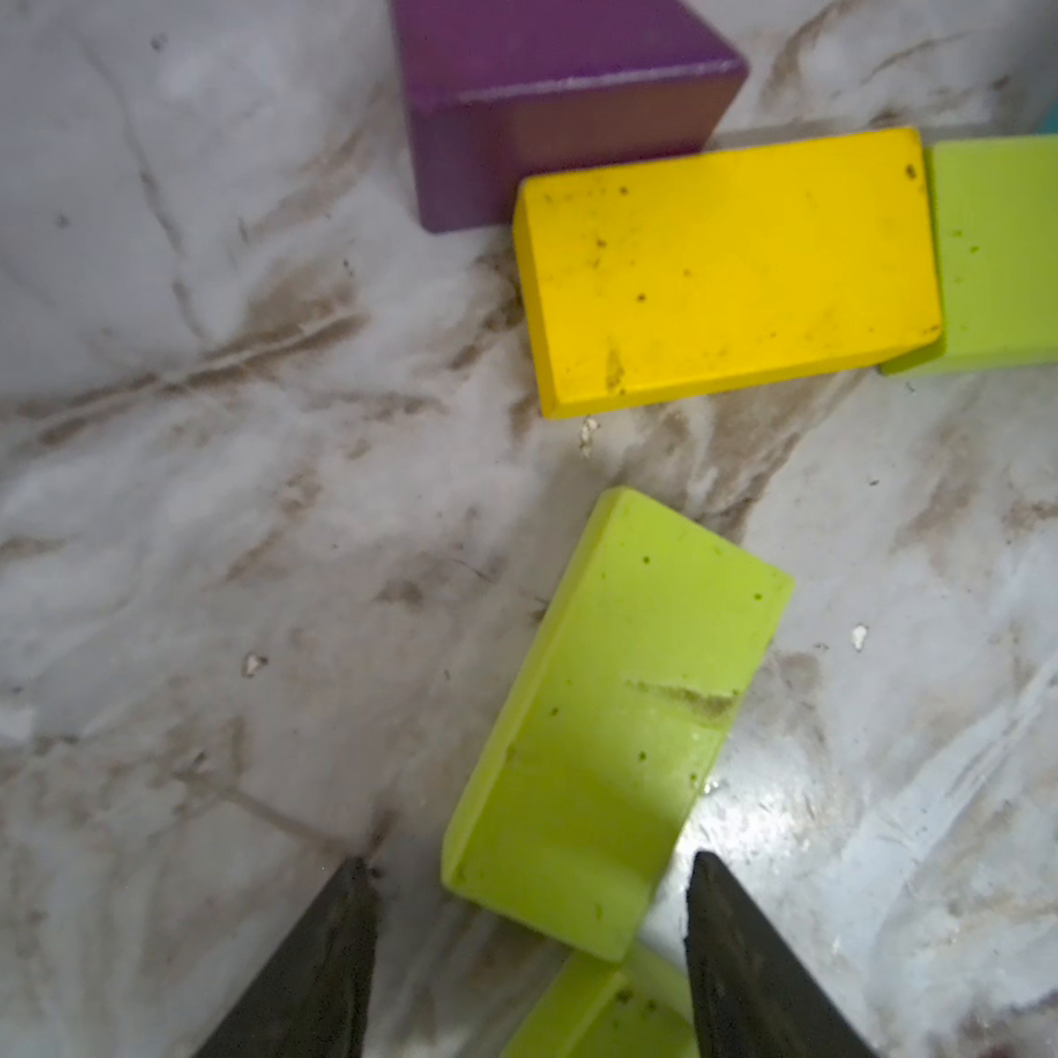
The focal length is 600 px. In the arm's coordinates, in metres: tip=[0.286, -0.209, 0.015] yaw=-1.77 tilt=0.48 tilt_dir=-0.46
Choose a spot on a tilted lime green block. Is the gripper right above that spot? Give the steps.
Tilted lime green block: pixel (615, 724)
Spot straight below the gripper: (528, 886)
Gap right in the image: about 0.012 m
Gap up in the image: about 0.027 m
Image right, in the arm's axes = (cos(yaw), sin(yaw)) = (cos(-1.77), sin(-1.77)) = (-0.198, -0.980)
Image up, in the arm's axes = (-sin(yaw), cos(yaw)) = (0.980, -0.198)
Move = gap right * image right + gap up * image up = 0.012 * (-0.198, -0.980) + 0.027 * (0.980, -0.198) = (0.024, -0.017) m
Target = tip + move = (0.286, -0.209) + (0.024, -0.017) = (0.310, -0.226) m
Distance to move = sqrt(0.024^2 + (-0.017)^2) = 0.029 m
Lined up (within 0.02 m)? 0.029 >= 0.02, so no
